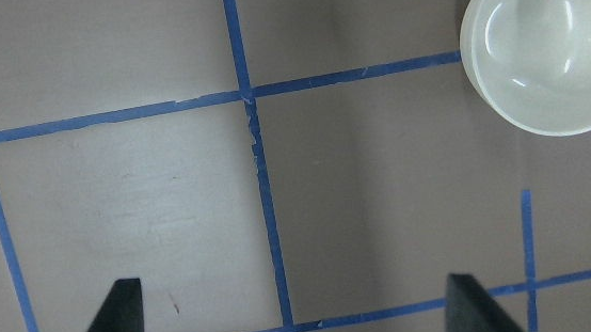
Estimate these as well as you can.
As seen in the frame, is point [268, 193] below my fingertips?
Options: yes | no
no
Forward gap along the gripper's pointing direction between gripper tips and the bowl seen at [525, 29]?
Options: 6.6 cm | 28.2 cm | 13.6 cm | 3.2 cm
28.2 cm
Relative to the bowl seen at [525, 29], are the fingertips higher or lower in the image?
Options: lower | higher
lower
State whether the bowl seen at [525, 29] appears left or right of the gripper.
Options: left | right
right
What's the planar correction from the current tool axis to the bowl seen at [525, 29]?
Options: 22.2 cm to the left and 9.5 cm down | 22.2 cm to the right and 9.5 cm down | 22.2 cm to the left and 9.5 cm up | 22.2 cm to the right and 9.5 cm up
22.2 cm to the right and 9.5 cm up
